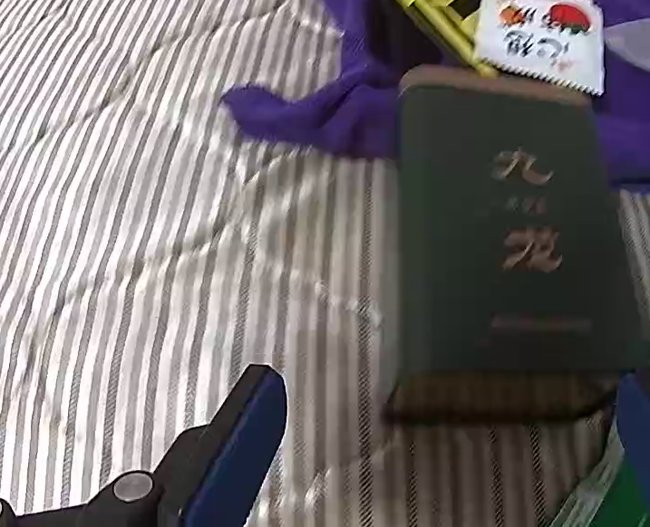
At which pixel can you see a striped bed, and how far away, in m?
(54, 234), 0.234 m

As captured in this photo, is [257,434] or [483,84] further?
[483,84]

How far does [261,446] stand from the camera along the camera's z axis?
4.26 inches

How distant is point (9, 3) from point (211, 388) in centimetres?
31.0

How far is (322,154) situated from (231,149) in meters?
0.043

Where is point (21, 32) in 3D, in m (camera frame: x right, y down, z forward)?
(-0.207, -0.141, 0.302)

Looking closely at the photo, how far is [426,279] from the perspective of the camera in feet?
0.515

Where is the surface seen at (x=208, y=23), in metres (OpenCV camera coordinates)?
(-0.074, -0.137, 0.302)

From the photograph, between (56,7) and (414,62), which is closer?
(414,62)

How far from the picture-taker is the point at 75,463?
7.39 inches

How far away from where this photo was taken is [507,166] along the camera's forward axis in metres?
0.176

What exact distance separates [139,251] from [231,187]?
0.166ft

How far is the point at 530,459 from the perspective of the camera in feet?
0.626

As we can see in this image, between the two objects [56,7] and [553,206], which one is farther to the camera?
[56,7]

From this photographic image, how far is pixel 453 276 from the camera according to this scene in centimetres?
15.7

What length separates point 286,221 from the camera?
9.43 inches

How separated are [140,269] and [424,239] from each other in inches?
4.95

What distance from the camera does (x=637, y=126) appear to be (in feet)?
0.733
